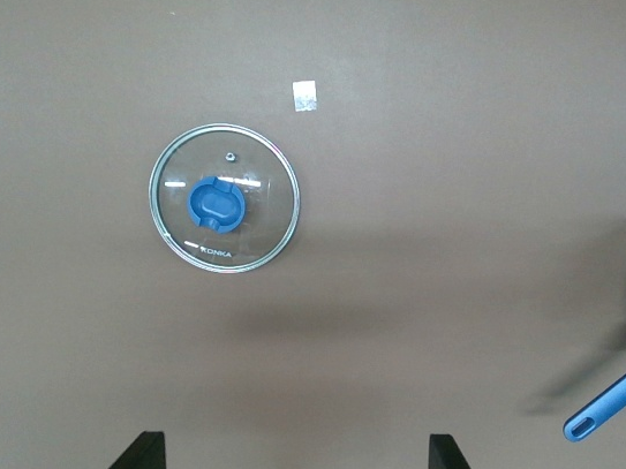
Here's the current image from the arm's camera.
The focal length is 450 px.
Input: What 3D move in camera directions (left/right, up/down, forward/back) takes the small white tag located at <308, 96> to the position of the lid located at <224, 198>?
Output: Left 88 millimeters, down 118 millimeters and back 24 millimeters.
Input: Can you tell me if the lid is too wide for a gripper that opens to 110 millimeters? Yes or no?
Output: Yes.
